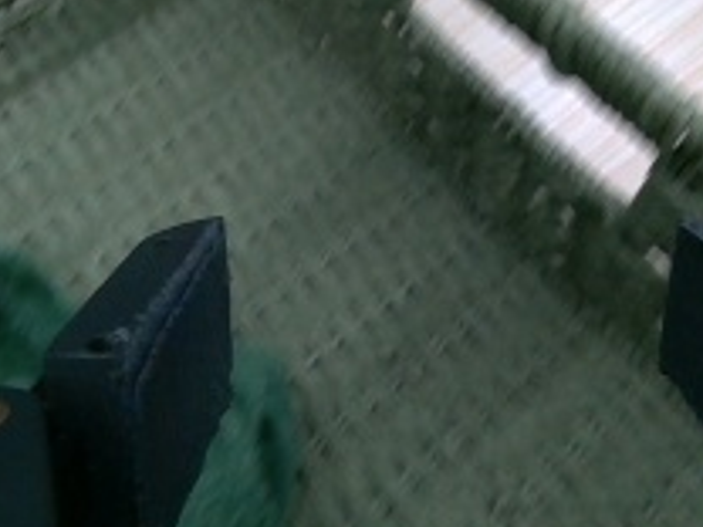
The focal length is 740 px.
Of the surface at column 160, row 133 and the surface at column 258, row 467, the lower depth value goes to the surface at column 258, row 467.
Of the surface at column 92, row 35 and the surface at column 464, row 349, the lower depth value goes to the surface at column 464, row 349.
Of the surface at column 390, row 420 and the surface at column 207, row 143, the lower depth value goes to the surface at column 390, row 420.
Relative to the camera, the surface at column 103, row 261 sits at a depth of 25.9 cm.
The 3D distance between the surface at column 258, row 467 and the surface at column 464, row 349 comes to 7.4 cm.
